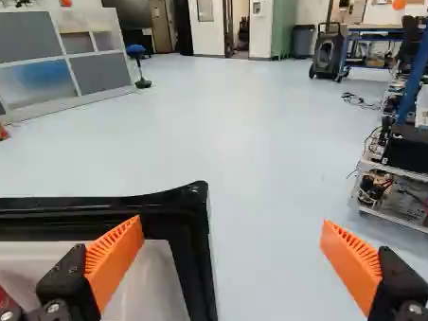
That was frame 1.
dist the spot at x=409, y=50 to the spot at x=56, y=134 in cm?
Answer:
422
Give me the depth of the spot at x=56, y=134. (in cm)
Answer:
264
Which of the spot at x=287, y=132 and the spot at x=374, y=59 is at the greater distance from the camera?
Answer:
spot at x=374, y=59
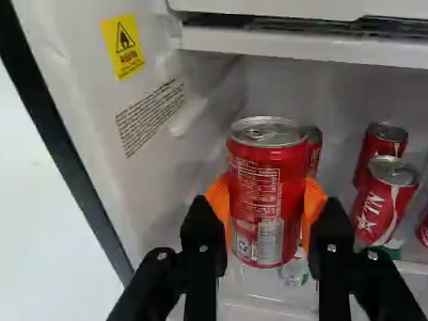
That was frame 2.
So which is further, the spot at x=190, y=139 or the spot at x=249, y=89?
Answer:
spot at x=249, y=89
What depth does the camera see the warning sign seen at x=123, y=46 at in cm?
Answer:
16
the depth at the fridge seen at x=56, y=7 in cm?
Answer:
12
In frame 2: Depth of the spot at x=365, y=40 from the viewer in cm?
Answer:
15
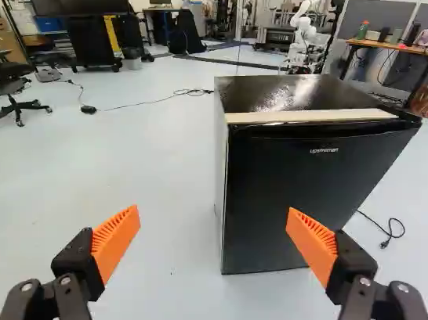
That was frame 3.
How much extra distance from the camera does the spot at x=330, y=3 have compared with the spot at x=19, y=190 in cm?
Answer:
467
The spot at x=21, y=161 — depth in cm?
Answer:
160
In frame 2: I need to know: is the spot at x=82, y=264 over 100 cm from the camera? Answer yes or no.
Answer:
no
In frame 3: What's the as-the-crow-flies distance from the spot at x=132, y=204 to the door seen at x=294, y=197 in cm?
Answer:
105
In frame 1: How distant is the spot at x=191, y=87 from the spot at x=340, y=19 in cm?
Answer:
481
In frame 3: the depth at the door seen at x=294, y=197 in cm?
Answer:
56
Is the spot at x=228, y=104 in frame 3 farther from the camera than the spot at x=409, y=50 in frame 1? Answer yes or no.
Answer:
no
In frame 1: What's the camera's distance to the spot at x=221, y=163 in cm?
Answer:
185
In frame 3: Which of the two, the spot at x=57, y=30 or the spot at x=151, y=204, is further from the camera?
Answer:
spot at x=57, y=30
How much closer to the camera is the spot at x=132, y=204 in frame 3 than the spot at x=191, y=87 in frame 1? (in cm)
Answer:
308
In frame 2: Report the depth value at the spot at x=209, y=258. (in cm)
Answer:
13
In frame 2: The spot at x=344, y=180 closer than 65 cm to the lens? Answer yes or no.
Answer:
yes
